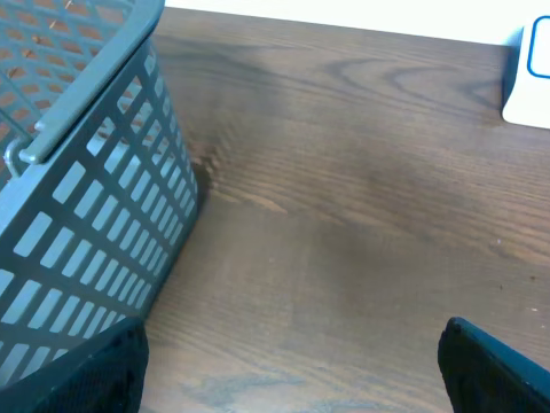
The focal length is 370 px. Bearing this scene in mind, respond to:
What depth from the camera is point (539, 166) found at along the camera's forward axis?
46.0 centimetres

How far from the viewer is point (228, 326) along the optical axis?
41.6cm

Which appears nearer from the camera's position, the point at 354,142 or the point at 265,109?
the point at 354,142

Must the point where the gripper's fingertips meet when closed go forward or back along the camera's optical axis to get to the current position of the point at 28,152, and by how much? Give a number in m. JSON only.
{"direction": "forward", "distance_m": 0.089}

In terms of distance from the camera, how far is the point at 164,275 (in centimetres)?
42.6

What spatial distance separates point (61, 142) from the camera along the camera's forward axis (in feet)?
0.646

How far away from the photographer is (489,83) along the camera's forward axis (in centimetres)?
52.9

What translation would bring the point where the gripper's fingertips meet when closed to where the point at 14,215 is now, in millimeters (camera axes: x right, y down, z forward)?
(-126, -30, 84)

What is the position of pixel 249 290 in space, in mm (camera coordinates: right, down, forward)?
(-29, 97, 432)

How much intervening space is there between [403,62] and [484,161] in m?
0.201

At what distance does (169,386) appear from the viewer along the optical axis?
1.296 ft

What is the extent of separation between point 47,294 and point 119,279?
77mm

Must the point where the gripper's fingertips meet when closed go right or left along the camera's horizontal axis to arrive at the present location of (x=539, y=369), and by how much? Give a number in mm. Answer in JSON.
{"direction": "right", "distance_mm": 45}

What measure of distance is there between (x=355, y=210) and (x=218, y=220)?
17.4cm

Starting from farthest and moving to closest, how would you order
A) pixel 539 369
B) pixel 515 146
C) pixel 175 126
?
pixel 515 146
pixel 175 126
pixel 539 369

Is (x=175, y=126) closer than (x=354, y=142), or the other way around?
(x=175, y=126)

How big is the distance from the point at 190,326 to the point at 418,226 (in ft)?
0.954

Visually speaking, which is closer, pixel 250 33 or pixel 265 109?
pixel 265 109

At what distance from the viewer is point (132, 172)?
29.2 cm

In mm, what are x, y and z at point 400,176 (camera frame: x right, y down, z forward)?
(163, -39, 477)

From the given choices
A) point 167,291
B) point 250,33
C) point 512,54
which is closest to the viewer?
point 167,291

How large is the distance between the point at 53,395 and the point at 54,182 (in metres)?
0.167

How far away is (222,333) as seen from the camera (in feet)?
1.355

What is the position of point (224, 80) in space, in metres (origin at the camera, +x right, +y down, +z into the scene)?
(-0.079, -0.197, 0.587)

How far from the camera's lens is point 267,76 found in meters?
0.581

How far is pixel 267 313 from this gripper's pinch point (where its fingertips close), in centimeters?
33.3

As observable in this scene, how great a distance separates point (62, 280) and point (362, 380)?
29.2cm
